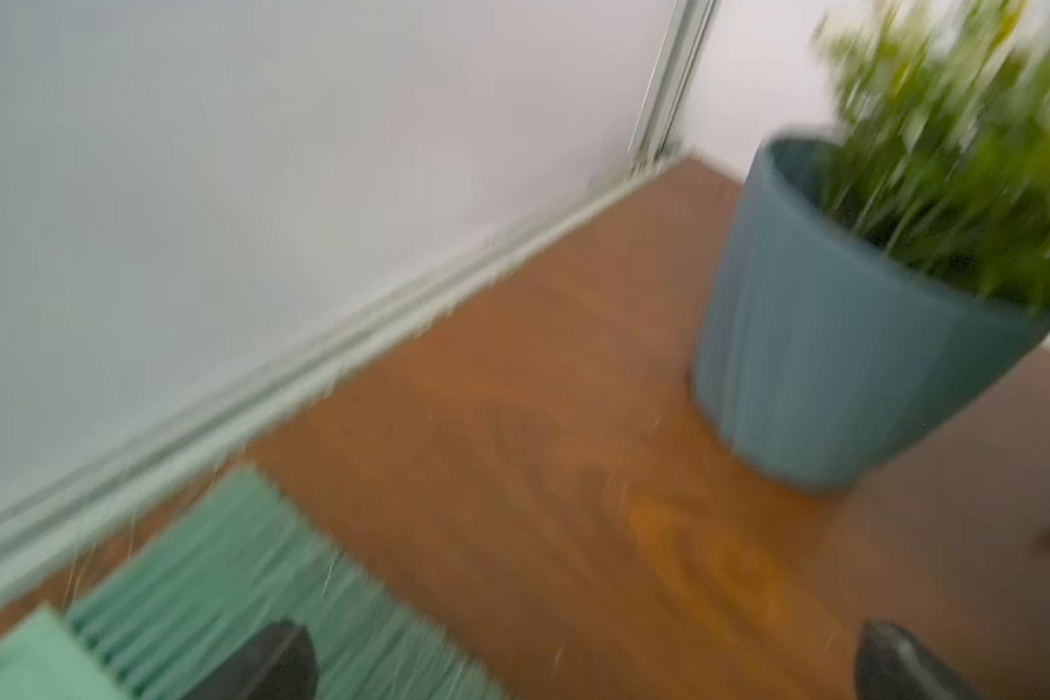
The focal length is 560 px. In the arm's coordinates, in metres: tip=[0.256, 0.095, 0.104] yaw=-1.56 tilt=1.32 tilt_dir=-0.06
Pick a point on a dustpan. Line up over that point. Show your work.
Dustpan: at (23, 699)
Going straight down, the gripper lands: below the picture
Error right in the picture ≈ -0.119 m
Error up in the picture ≈ 0.007 m
Picture right, in the arm's axes = (cos(yaw), sin(yaw)) = (cos(-1.56), sin(-1.56)) = (0.011, -1.000)
Picture up, in the arm's axes = (-sin(yaw), cos(yaw)) = (1.000, 0.011)
Move = error right × picture right + error up × picture up = -0.119 × (0.011, -1.000) + 0.007 × (1.000, 0.011) = (0.006, 0.119) m
Target = tip + move = (0.256, 0.095) + (0.006, 0.119) = (0.262, 0.214) m
Length of the move = √(0.006² + 0.119²) = 0.119 m
Already lined up (within 0.02 m)? 0.119 ≥ 0.02, so no
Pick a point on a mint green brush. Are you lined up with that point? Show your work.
Mint green brush: at (293, 601)
Going straight down, the gripper lands: below the picture
Error right in the picture ≈ -0.064 m
Error up in the picture ≈ 0.037 m
Picture right, in the arm's axes = (cos(yaw), sin(yaw)) = (cos(-1.56), sin(-1.56)) = (0.011, -1.000)
Picture up, in the arm's axes = (-sin(yaw), cos(yaw)) = (1.000, 0.011)
Move = error right × picture right + error up × picture up = -0.064 × (0.011, -1.000) + 0.037 × (1.000, 0.011) = (0.036, 0.064) m
Target = tip + move = (0.256, 0.095) + (0.036, 0.064) = (0.292, 0.159) m
Length of the move = √(0.036² + 0.064²) = 0.073 m
Lined up (within 0.02 m)? 0.073 ≥ 0.02, so no
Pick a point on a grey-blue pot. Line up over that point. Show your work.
Grey-blue pot: at (815, 358)
Going straight down, the gripper lands: below the picture
Error right in the picture ≈ 0.109 m
Error up in the picture ≈ 0.117 m
Picture right, in the arm's axes = (cos(yaw), sin(yaw)) = (cos(-1.56), sin(-1.56)) = (0.011, -1.000)
Picture up, in the arm's axes = (-sin(yaw), cos(yaw)) = (1.000, 0.011)
Move = error right × picture right + error up × picture up = 0.109 × (0.011, -1.000) + 0.117 × (1.000, 0.011) = (0.118, -0.108) m
Target = tip + move = (0.256, 0.095) + (0.118, -0.108) = (0.374, -0.013) m
Length of the move = √(0.118² + (-0.108)²) = 0.160 m
Already lined up (within 0.02 m)? 0.160 ≥ 0.02, so no
